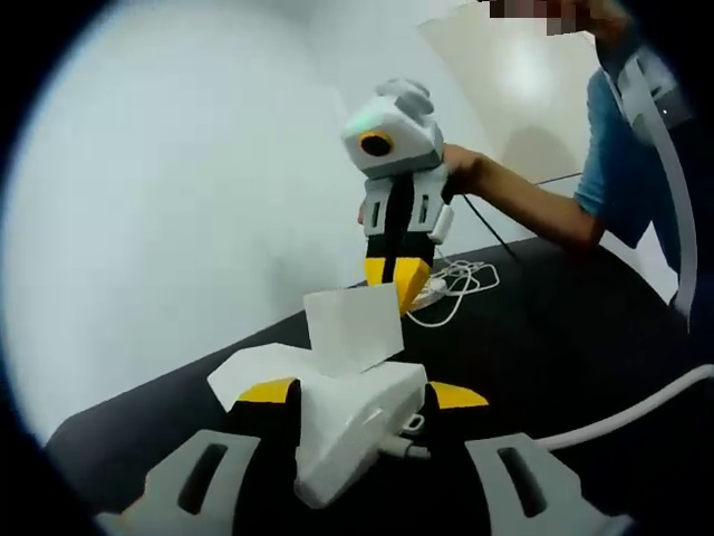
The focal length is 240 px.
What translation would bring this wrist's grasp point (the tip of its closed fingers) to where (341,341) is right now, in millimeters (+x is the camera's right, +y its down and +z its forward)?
(-10, -12, 6)

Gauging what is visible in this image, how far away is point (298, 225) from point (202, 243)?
28.0 cm

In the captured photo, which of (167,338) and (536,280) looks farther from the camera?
(167,338)

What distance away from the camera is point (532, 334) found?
153 mm

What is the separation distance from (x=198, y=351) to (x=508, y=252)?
0.73 meters

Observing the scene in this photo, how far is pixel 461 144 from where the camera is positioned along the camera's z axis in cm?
59.9

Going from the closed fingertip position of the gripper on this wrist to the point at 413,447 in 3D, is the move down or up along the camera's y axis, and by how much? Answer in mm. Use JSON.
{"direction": "down", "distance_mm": 32}

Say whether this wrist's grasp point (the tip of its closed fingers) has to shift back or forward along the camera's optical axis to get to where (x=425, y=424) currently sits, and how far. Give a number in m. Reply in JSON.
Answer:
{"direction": "back", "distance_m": 0.021}

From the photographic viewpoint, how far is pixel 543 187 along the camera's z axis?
1.580 feet

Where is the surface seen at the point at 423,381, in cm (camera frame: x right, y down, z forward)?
(3.6, 6.6, 13.1)

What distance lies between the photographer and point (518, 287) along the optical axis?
0.855 ft

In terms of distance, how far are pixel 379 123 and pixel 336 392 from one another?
0.18m

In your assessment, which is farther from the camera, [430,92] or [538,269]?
[430,92]

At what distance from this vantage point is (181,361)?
0.37 meters

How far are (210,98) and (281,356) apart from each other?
0.75 m

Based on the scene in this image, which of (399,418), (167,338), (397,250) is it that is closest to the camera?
(399,418)

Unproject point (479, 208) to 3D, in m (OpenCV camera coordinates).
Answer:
(0.341, -0.193, 0.626)

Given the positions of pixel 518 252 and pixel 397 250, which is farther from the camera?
pixel 518 252

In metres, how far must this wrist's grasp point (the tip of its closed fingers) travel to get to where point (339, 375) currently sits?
0.02

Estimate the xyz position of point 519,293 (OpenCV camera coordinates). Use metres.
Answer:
(0.188, 0.024, 0.243)

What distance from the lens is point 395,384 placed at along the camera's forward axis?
0.11 metres

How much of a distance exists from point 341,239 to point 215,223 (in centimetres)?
40.3

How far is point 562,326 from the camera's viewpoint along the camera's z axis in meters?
0.14

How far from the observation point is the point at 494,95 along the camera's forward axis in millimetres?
473

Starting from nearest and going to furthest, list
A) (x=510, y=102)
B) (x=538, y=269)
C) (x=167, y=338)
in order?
(x=538, y=269) → (x=167, y=338) → (x=510, y=102)

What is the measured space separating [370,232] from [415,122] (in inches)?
4.14

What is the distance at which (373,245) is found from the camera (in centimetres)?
20.8
